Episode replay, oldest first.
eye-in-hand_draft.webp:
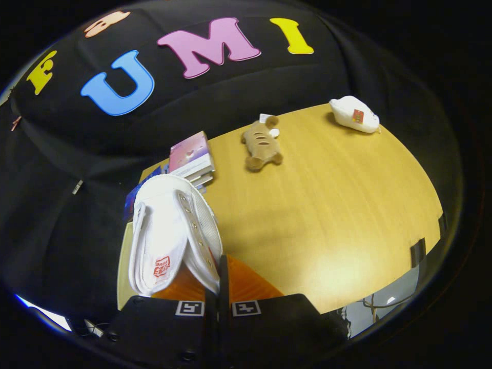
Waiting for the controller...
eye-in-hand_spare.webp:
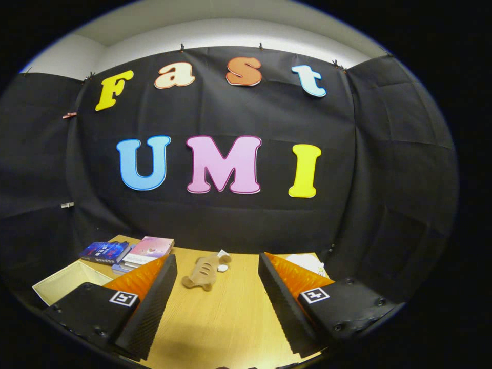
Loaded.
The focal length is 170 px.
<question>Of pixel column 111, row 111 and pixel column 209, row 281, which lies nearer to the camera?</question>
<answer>pixel column 209, row 281</answer>
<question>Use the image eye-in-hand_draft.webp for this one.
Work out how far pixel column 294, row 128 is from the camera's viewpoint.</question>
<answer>approx. 62 cm</answer>
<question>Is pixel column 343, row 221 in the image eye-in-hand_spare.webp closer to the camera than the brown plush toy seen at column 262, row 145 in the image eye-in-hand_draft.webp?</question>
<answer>no</answer>
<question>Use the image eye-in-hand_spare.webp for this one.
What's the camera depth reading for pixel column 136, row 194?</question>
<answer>approx. 77 cm</answer>
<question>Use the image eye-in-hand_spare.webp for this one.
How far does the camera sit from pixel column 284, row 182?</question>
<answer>approx. 81 cm</answer>
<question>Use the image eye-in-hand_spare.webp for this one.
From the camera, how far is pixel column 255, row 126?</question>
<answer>approx. 76 cm</answer>
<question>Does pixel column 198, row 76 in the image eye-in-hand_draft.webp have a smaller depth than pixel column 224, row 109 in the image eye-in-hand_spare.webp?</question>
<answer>yes</answer>
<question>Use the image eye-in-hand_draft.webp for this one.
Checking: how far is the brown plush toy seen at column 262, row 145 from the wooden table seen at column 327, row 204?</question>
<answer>approx. 28 cm</answer>
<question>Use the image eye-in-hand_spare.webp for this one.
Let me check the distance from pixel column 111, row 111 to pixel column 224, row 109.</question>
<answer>approx. 71 cm</answer>
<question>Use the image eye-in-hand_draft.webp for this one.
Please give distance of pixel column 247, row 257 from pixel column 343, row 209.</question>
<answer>approx. 27 cm</answer>
